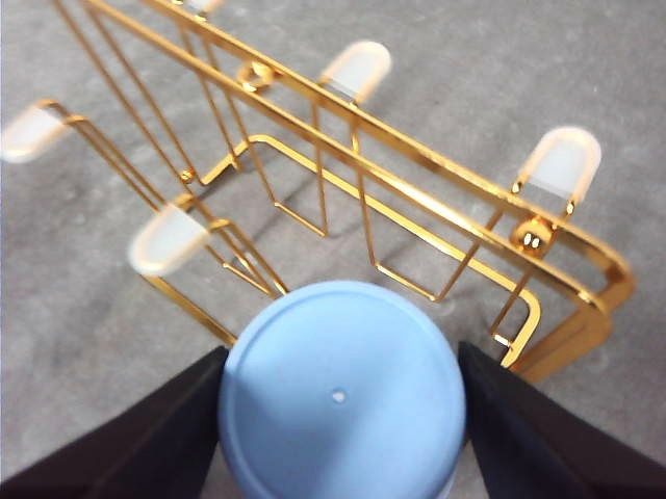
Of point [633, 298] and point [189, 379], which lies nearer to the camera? Point [189, 379]
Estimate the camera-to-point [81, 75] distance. 38.8 cm
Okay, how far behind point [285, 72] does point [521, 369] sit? 3.0 cm
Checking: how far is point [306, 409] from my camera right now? 10.2 cm
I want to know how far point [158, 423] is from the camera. 8.4 cm
